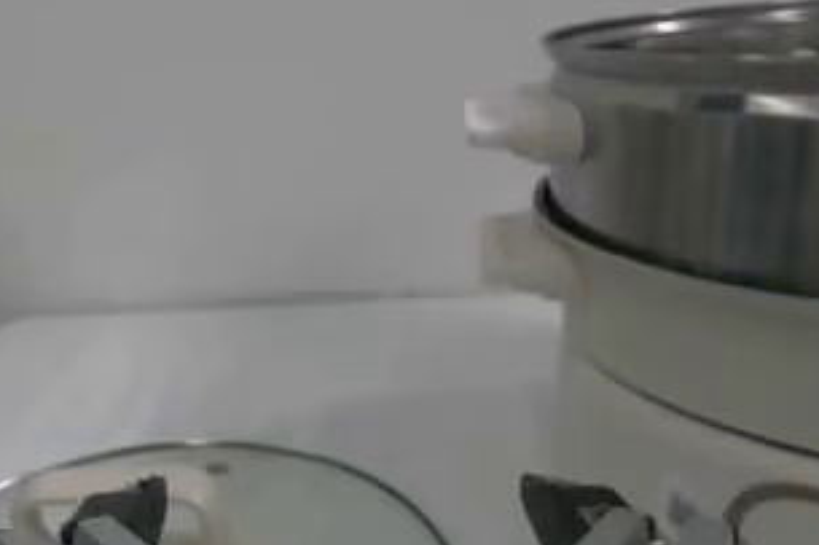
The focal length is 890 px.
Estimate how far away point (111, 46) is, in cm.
67.8
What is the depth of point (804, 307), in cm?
27.1
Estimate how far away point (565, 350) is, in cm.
39.8
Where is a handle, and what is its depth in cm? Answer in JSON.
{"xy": [522, 119], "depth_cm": 35.2}
